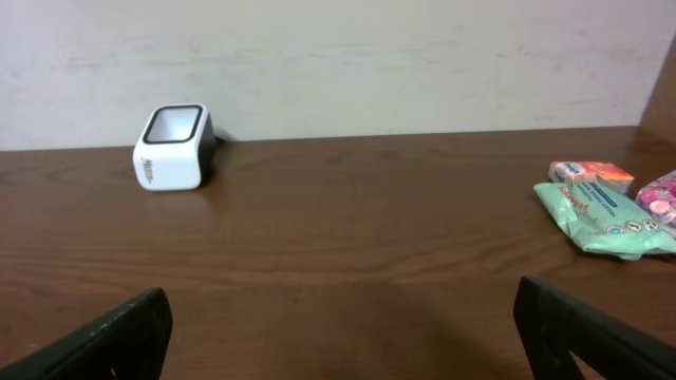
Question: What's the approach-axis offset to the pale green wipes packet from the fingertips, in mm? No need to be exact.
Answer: 207mm.

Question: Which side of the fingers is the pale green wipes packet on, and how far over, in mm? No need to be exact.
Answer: 257mm to the right.

